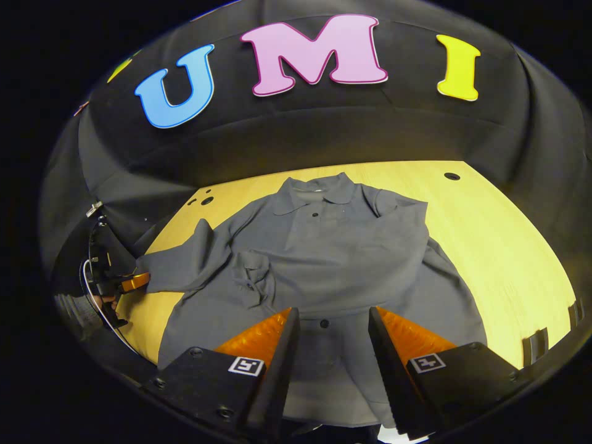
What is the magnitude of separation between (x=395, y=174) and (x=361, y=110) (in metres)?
0.247

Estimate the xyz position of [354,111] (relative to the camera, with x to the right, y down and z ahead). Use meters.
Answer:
(0.154, -0.361, 0.467)

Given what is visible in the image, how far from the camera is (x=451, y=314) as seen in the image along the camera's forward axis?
7.28 inches

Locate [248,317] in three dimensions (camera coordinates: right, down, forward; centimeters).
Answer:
(-8.1, 17.0, 27.4)

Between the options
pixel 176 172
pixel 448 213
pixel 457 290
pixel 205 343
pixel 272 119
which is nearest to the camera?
pixel 457 290

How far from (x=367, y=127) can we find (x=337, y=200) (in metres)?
0.286

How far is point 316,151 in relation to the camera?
61.2cm

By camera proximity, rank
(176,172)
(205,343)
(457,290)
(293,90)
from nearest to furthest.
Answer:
(457,290), (205,343), (293,90), (176,172)

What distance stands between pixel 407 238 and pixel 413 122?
44.8 centimetres

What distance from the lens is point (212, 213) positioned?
2.036 feet

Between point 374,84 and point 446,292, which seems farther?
point 374,84

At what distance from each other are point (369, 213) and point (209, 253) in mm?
374

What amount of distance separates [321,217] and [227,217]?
29.0 centimetres

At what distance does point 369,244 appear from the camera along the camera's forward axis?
1.076ft

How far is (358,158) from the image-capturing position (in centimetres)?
61.7

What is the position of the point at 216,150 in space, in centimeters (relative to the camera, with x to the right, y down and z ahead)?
(-28.9, -28.1, 61.7)

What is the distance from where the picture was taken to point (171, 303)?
33.0 centimetres

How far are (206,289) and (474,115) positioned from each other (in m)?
0.932

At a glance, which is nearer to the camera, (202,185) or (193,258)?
(193,258)

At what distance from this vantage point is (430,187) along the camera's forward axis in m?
0.446

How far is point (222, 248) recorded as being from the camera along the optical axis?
0.424 m

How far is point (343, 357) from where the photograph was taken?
192 mm

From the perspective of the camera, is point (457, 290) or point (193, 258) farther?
point (193, 258)
